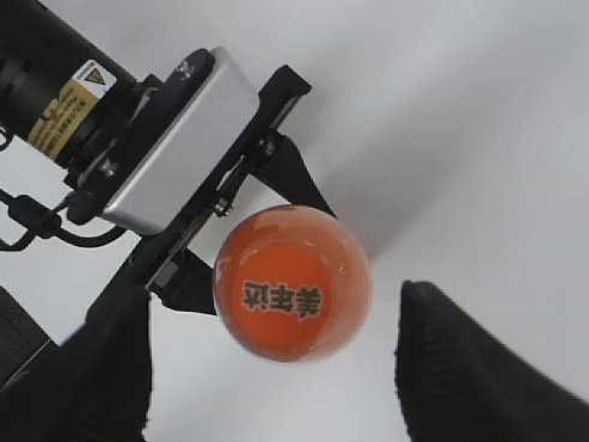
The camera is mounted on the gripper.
Operator: What depth would a depth sensor at the camera report for point (519, 410), in m? Answer in JSON.
Robot: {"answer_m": 0.077}
Operator: depth of point (495, 132)
I need it in m. Answer in JSON.
Robot: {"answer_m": 0.391}
Operator: distance camera point (213, 158)
I need it in m. Answer in JSON.
Robot: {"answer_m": 0.212}
